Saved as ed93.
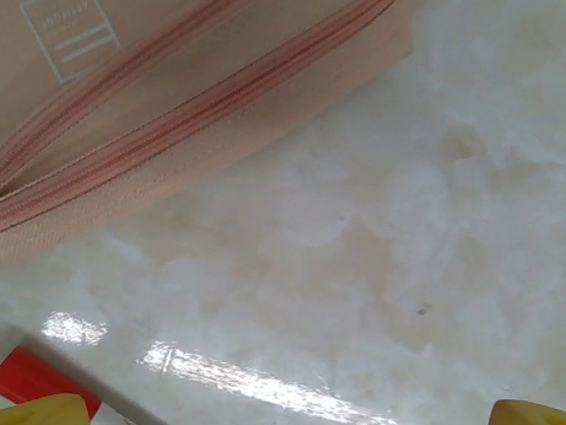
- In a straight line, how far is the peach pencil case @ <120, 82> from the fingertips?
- Approx. 4.3 inches.
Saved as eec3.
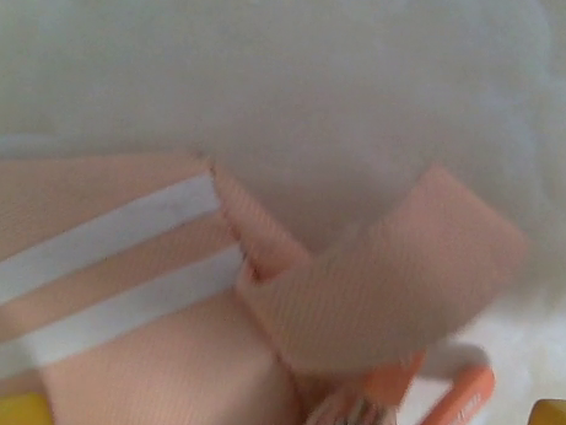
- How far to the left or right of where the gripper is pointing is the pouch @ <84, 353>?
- 1.6 inches left.
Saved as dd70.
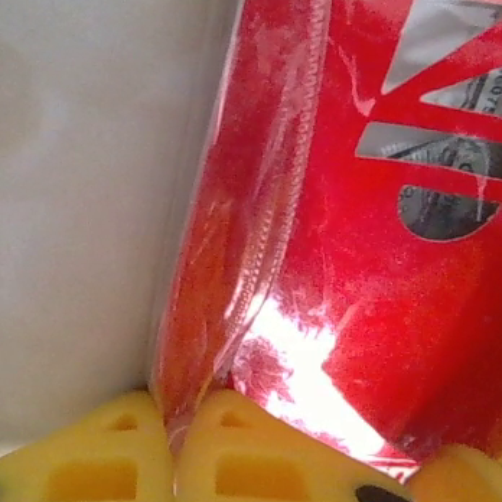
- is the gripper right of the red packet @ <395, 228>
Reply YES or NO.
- NO.
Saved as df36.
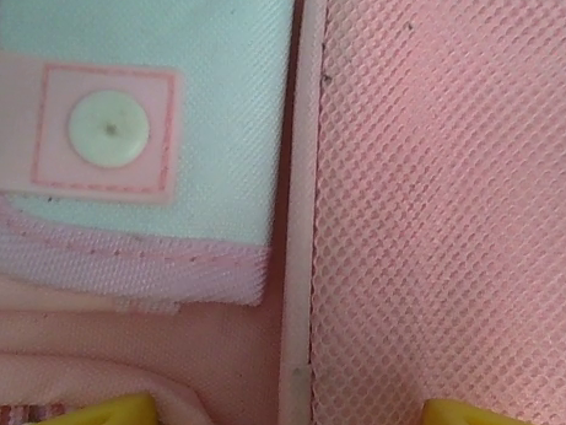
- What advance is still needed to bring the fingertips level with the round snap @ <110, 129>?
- Approx. 0.7 inches.
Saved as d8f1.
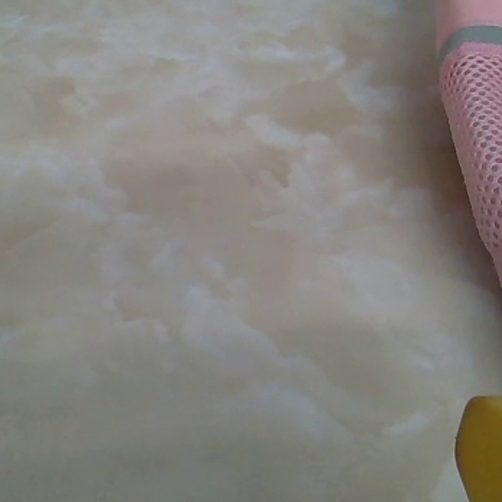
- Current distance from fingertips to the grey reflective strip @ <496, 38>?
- Approx. 7.4 inches.
